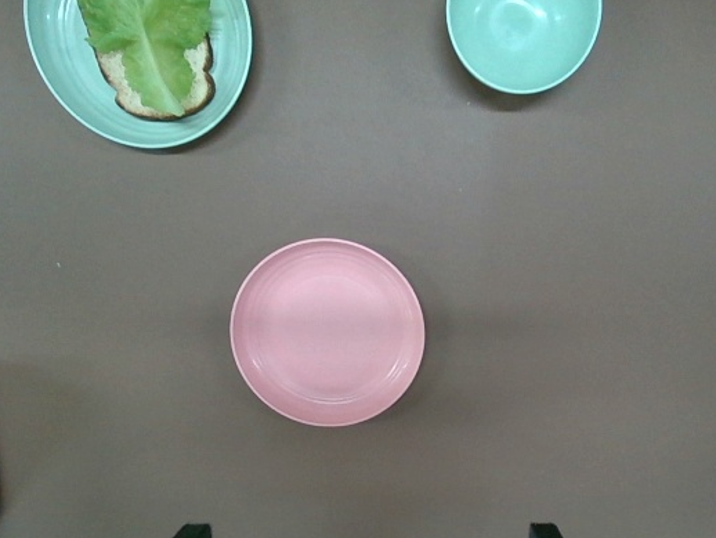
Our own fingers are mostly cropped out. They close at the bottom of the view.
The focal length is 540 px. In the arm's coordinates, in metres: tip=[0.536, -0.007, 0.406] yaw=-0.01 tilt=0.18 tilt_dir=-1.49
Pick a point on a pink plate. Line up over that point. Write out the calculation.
Pink plate: pixel (326, 320)
Spot straight below the gripper: (389, 289)
Error right in the image ≈ -0.067 m
Error up in the image ≈ -0.032 m
Image right, in the arm's axes = (cos(yaw), sin(yaw)) = (cos(-0.01), sin(-0.01)) = (1.000, -0.010)
Image up, in the arm's axes = (-sin(yaw), cos(yaw)) = (0.010, 1.000)
Move = error right · image right + error up · image up = -0.067 · (1.000, -0.010) + (-0.032) · (0.010, 1.000) = (-0.067, -0.031) m
Goal = tip + move = (0.536, -0.007) + (-0.067, -0.031) = (0.469, -0.038) m
Distance to move = √((-0.067)² + (-0.031)²) = 0.074 m
Lined up before moving (within 0.02 m)? 0.074 ≥ 0.02, so no
